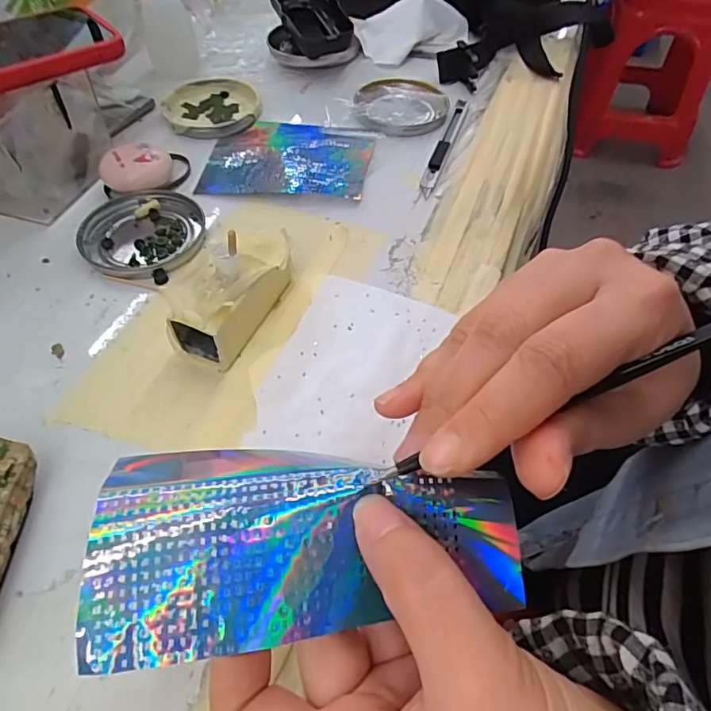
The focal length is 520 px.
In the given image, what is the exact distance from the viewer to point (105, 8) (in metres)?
0.454

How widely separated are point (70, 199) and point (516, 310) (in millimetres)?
346

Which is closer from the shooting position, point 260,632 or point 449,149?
point 260,632

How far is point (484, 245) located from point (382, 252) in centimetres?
6.8

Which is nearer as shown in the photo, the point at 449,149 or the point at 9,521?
the point at 9,521

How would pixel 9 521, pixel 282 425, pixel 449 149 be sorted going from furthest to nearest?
pixel 449 149
pixel 282 425
pixel 9 521

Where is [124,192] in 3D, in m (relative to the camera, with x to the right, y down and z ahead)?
(-0.162, -0.114, 0.365)

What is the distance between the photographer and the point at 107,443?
0.842ft

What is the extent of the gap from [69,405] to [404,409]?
18.8 cm

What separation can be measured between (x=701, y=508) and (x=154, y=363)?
0.268 m

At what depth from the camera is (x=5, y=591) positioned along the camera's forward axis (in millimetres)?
215

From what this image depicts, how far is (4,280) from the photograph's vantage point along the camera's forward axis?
12.85 inches

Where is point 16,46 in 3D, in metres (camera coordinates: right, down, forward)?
(-0.273, -0.249, 0.419)

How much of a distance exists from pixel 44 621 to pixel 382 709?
5.81 inches

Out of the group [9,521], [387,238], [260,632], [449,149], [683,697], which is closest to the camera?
[683,697]

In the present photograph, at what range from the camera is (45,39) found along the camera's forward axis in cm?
42.9

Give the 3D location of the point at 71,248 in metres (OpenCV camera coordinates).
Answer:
(-0.185, -0.069, 0.338)

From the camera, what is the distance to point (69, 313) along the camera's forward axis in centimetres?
30.9

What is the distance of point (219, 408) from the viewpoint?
270 millimetres

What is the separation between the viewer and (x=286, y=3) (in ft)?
1.694

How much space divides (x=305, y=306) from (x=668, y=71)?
2.034 m

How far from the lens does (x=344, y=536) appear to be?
0.503ft

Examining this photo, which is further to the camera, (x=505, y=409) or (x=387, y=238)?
(x=387, y=238)
